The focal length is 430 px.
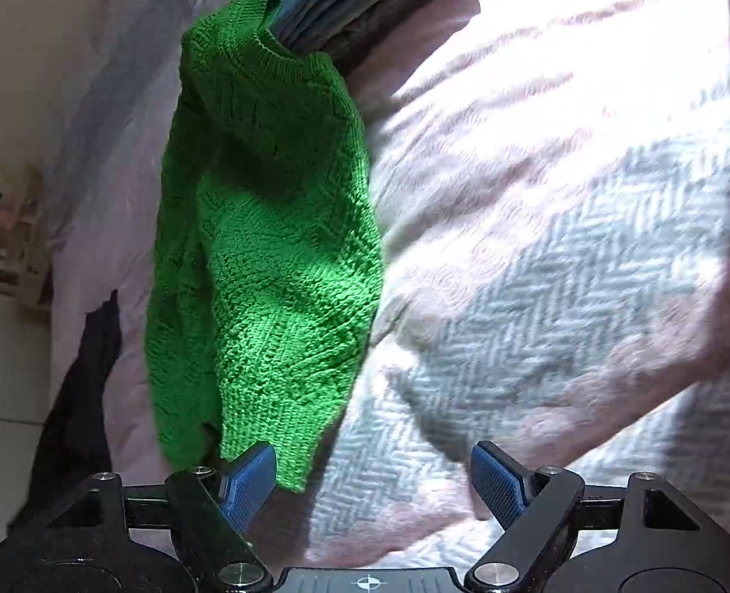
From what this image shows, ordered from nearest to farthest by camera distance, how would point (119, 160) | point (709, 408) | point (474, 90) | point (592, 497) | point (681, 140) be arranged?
point (592, 497) < point (709, 408) < point (681, 140) < point (474, 90) < point (119, 160)

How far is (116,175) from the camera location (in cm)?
87.7

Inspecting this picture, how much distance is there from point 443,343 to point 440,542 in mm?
109

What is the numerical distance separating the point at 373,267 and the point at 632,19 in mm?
228

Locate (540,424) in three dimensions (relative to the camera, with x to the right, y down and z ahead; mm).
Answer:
(81, 57, 181)

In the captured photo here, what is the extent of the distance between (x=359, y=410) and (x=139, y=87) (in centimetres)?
116.6

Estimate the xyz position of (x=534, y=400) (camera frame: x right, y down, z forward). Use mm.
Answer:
(79, 47, 186)

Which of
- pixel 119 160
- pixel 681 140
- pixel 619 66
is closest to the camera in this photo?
pixel 681 140

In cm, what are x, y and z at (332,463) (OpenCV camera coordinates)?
(-2.0, 10.3, 25.2)

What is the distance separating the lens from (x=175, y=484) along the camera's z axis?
84 mm

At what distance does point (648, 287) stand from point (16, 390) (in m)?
2.316

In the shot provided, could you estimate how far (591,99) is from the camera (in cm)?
19.6

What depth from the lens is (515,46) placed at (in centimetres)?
24.4

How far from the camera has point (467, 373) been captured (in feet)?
0.712

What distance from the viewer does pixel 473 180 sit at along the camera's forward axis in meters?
0.242

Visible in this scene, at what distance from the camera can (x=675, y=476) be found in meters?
0.133

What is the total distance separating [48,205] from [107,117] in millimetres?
476

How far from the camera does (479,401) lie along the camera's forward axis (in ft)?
0.680

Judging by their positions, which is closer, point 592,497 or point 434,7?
point 592,497

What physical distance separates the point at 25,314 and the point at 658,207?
103.01 inches

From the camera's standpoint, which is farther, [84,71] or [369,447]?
[84,71]

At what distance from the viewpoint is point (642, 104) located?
0.568ft

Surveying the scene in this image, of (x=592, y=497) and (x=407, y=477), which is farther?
(x=407, y=477)
